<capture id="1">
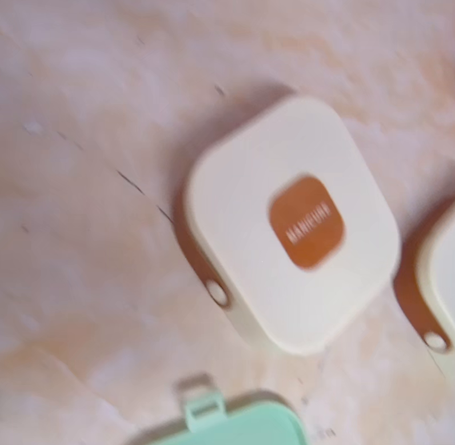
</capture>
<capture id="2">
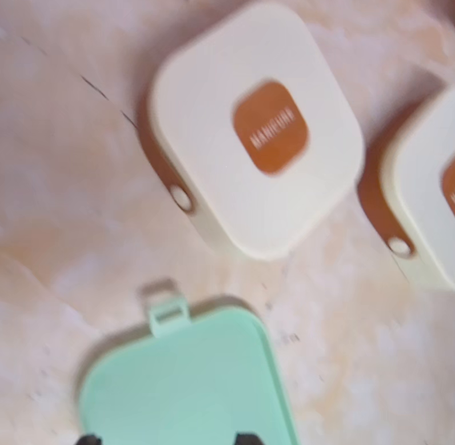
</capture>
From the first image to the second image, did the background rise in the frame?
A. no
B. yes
B.

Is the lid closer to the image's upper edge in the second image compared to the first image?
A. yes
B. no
A.

